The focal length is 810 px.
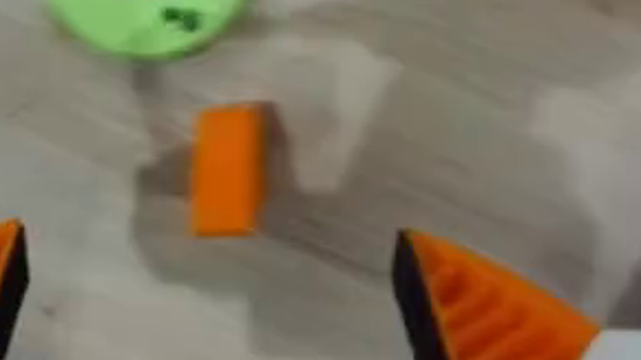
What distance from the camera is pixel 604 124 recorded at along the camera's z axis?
1.145ft

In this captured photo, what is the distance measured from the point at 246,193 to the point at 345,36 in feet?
0.340

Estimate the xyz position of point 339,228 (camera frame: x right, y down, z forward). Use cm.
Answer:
(0.7, 2.1, 35.4)

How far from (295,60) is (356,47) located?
2.6 cm

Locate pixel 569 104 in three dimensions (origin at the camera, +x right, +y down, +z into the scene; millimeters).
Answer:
(98, -30, 348)

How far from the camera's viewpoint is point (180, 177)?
350 mm

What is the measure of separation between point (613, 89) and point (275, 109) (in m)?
0.135

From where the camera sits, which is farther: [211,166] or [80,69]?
[80,69]

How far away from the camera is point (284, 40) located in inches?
13.50

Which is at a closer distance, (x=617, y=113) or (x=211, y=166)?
(x=211, y=166)

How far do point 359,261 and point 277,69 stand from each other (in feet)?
0.295

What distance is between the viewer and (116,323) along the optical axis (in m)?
0.359

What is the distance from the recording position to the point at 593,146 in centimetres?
35.0

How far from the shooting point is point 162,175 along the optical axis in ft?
1.148

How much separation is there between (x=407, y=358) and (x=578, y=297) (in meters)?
0.075

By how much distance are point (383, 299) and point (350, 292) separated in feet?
0.047

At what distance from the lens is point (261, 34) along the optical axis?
0.342m

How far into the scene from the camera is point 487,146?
1.148ft

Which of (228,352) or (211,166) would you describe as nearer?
(211,166)

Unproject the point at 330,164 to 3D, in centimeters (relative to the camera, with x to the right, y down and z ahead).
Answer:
(0.3, -0.7, 35.0)

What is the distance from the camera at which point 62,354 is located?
36.1cm
